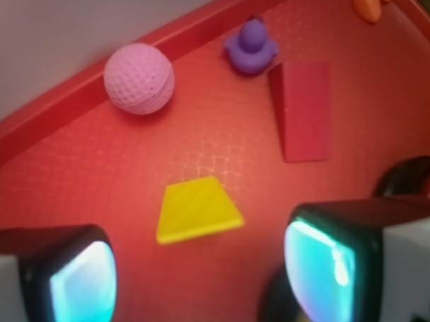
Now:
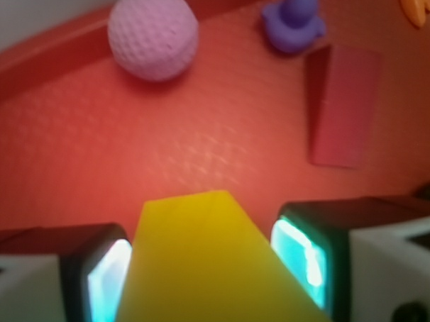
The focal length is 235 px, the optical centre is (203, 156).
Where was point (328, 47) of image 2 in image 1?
[281, 65]
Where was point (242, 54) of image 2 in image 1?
[215, 81]
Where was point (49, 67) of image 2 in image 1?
[61, 116]
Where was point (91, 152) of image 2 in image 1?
[103, 179]
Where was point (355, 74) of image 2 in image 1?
[308, 82]
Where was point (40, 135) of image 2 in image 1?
[60, 171]
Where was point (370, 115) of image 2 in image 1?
[328, 113]
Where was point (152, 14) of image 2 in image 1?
[135, 67]
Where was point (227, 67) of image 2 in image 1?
[204, 94]
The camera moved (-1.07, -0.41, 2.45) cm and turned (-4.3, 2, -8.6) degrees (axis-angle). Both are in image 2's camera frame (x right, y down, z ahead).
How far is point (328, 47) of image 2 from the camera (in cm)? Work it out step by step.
Same point in image 1: (281, 65)
Lens distortion: too large to triangulate
Depth by eye ≈ 10.9 cm
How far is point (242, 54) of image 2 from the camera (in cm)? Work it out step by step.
Same point in image 1: (215, 81)
Lens distortion: small
Corrected for the turn = (215, 81) rotated by (4.3, -2, 8.6) degrees = (220, 63)
Shift in x = 220 - 242 = -22 px
Pixels from centre = 220 - 203 = 17 px
Depth = (focal length · move right - pixels from centre · move ahead) / shift = (235 · (-1.07) - 17 · 2.45) / (-22) = (-251.45 - 41.65) / (-22) = -293.1 / (-22) = 13.3 cm
